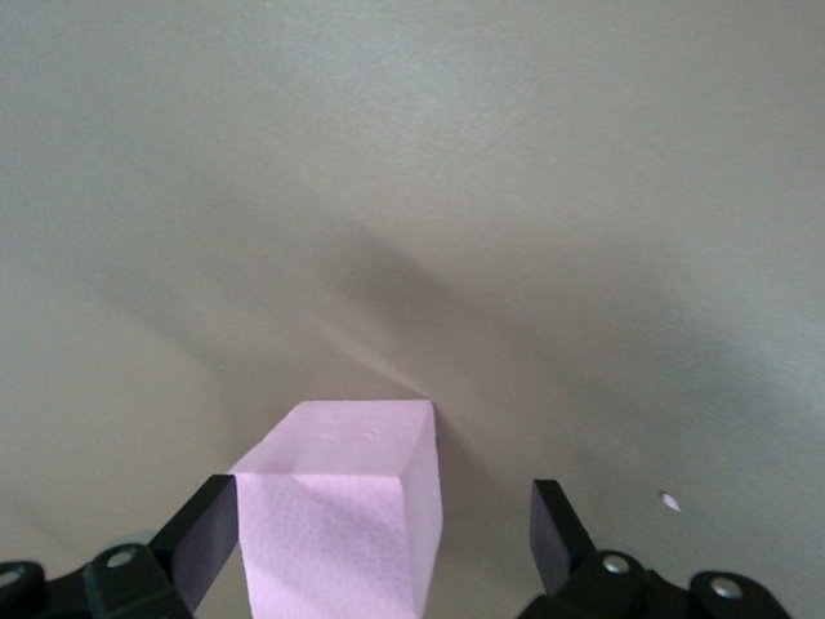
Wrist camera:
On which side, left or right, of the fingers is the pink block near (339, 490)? left
